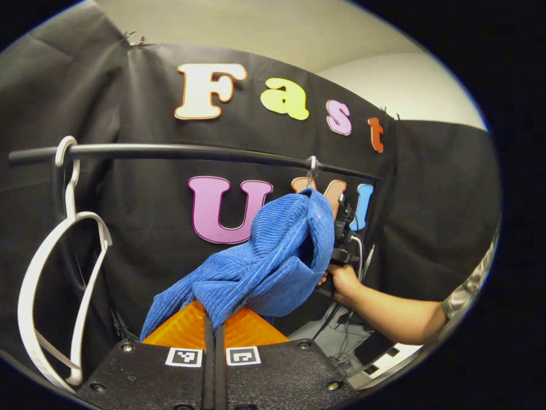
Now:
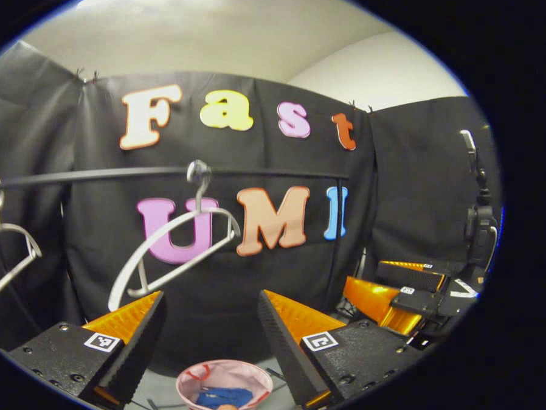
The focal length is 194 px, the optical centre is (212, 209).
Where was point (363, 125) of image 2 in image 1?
[390, 131]
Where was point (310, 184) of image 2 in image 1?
[348, 179]
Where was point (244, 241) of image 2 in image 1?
hidden
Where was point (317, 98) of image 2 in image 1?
[357, 100]
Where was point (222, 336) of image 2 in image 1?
hidden
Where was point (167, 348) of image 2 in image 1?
hidden
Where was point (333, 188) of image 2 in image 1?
[363, 185]
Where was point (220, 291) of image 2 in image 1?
hidden
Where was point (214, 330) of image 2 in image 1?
hidden
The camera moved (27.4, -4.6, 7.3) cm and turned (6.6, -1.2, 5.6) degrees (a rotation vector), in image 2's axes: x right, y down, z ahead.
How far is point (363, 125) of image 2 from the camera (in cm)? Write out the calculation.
In image 1: (390, 131)
Lens distortion: too large to triangulate
Depth by eye ≈ 79.8 cm
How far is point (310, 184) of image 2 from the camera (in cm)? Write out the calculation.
In image 1: (348, 179)
Lens distortion: too large to triangulate
Depth by eye ≈ 70.3 cm
